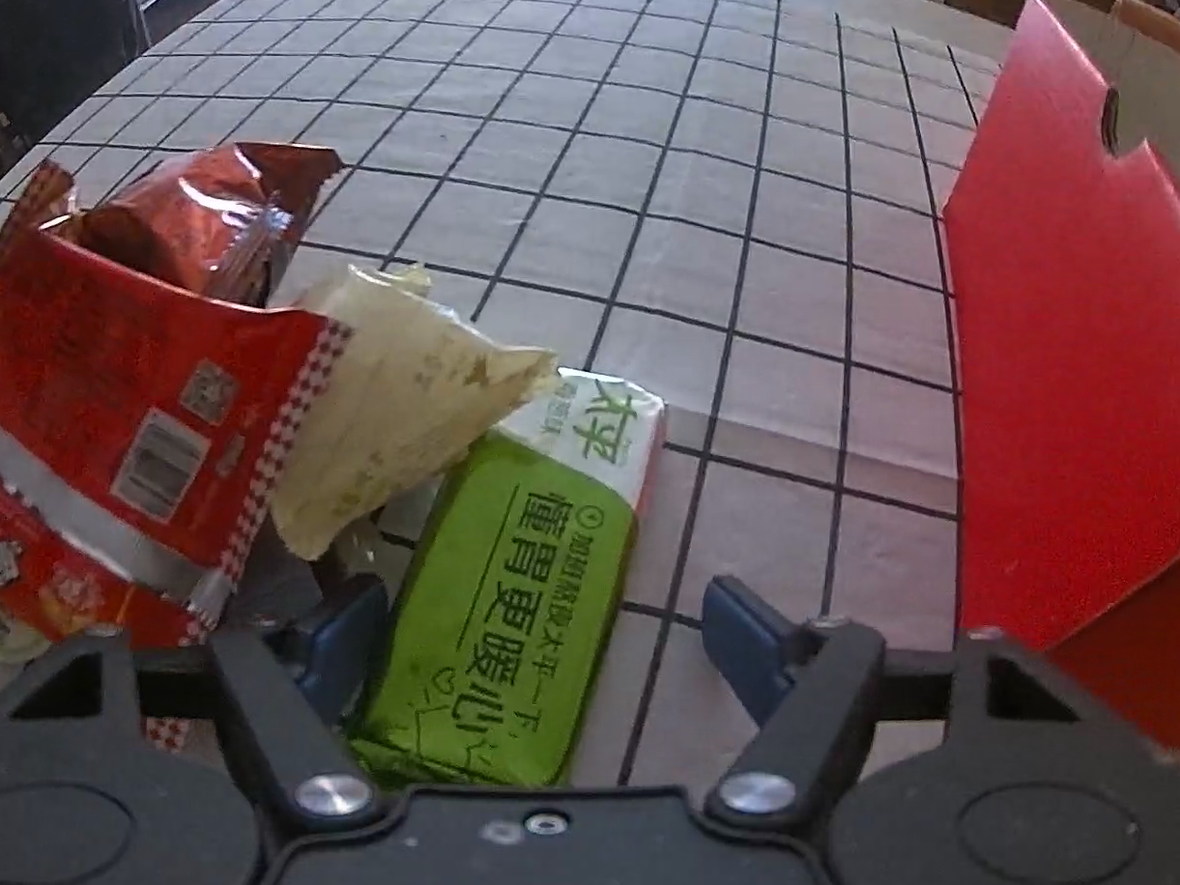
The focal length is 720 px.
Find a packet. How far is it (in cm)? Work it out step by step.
Position in the image: (518, 566)
Edges: (416, 552), (612, 617)
Apparent size = sqrt((612 - 416)**2 + (617 - 552)**2) = 206 px
True size ~ 4.4 cm
Distance from the camera = focal length * true size / apparent size = 720 * 4.4 / 206 = 15.4 cm
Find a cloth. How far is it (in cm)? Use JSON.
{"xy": [57, 21], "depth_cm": 71.1}
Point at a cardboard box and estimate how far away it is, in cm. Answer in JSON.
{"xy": [1146, 300], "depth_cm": 10.5}
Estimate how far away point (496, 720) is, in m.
0.132
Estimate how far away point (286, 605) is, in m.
0.162
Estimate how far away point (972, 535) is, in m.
0.169
